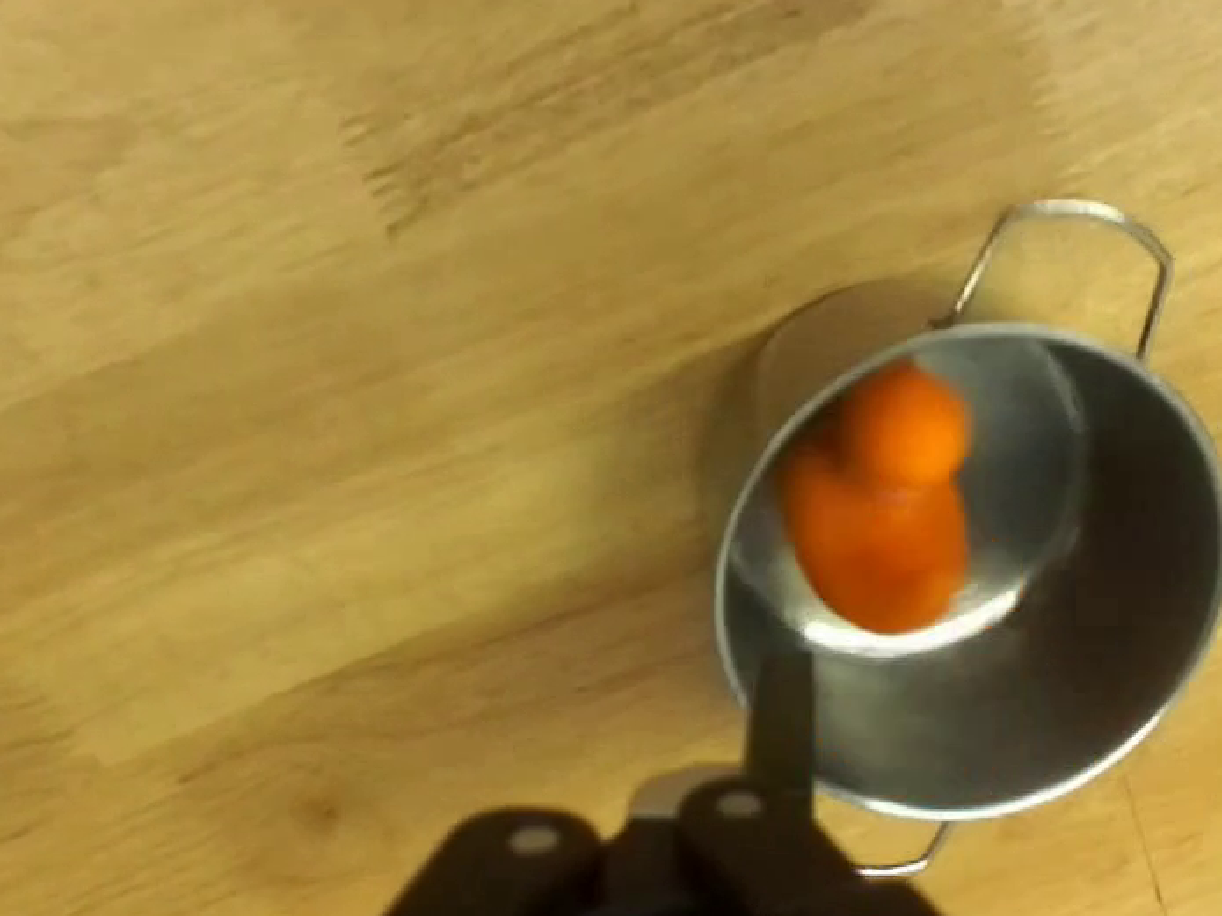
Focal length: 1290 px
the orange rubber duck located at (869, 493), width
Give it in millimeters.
36 millimeters
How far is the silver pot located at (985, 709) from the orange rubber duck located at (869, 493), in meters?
0.062 meters
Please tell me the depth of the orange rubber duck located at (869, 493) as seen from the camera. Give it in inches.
9.6 inches
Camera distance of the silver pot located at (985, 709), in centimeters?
27.8 centimeters
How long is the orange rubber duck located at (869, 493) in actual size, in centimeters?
5.3 centimeters
